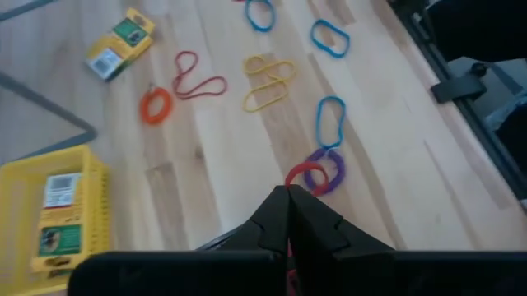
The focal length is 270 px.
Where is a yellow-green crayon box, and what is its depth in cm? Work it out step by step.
Pixel: (119, 46)
Opposite edges: (95, 71), (148, 19)
Apparent size = √((148 − 95)² + (71 − 19)²) = 74 px
Real size ≈ 11.7 cm
Depth = focal length × real size / apparent size = 270 × 11.7 / 74 = 42.7 cm
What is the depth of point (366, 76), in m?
0.36
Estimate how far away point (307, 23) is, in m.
0.40
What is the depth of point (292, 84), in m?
0.37
